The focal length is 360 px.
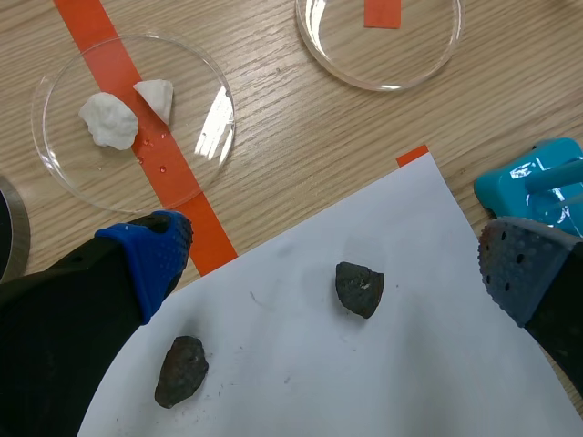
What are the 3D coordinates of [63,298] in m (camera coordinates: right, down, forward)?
(-0.044, 0.014, 0.067)

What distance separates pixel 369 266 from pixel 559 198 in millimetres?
103

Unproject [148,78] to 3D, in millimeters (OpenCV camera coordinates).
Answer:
(-73, -73, 177)

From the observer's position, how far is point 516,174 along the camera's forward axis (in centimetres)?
18.1

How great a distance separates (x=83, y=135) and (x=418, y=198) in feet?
0.558

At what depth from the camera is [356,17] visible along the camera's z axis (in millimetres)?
194

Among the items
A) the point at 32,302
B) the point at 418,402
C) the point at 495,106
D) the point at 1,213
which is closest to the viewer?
the point at 32,302

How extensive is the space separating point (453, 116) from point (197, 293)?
16.4 cm

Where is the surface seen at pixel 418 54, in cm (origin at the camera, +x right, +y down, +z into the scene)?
(6.8, -9.5, 19.6)

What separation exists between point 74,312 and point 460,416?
0.185 m

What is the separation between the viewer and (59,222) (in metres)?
0.166

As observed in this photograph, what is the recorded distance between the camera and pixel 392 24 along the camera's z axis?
19.6 cm

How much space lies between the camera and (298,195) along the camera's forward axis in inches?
7.12

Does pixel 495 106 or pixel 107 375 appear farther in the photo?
pixel 495 106

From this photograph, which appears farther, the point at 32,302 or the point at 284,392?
the point at 284,392

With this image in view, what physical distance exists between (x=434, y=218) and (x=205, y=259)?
11.9 cm

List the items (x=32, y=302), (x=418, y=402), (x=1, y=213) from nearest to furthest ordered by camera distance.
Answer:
1. (x=32, y=302)
2. (x=1, y=213)
3. (x=418, y=402)

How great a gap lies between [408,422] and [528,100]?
18.8cm

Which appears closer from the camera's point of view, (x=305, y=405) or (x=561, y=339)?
(x=561, y=339)

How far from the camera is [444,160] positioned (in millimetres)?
192

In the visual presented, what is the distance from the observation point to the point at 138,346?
0.536 ft

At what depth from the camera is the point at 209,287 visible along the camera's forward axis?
17.0 cm

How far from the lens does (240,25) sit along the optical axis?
0.186 m
